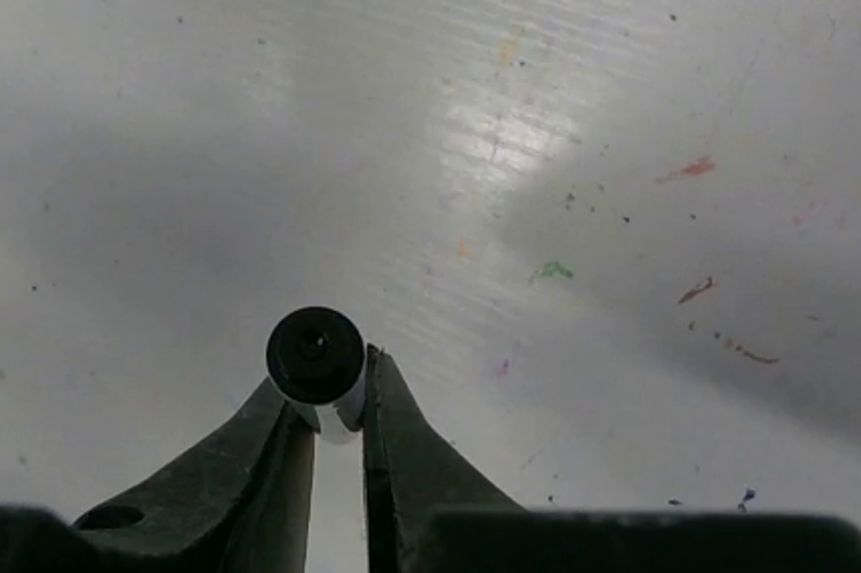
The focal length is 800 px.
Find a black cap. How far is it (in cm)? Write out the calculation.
Location: (317, 348)
Endpoints: (315, 307), (315, 404)
Apparent size = 404 - 307 = 97 px
Real size ≈ 1.4 cm
Distance = focal length × real size / apparent size = 800 × 1.4 / 97 = 11.5 cm
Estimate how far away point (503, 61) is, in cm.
17.4
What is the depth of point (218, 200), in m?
0.23
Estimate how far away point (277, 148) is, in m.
0.21
